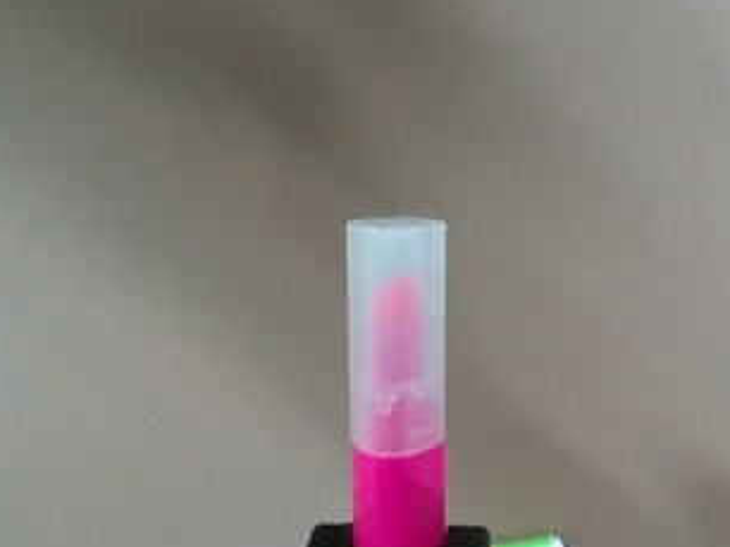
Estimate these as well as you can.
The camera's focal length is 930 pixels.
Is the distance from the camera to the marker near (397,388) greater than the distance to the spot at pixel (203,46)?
No
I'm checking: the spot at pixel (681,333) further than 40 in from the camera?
No
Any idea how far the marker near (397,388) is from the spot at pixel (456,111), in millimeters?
Roughly 238 mm.
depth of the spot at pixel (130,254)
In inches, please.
Around 16.5 in.
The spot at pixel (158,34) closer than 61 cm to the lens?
Yes
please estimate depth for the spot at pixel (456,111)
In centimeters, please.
Estimated at 36.5 cm.
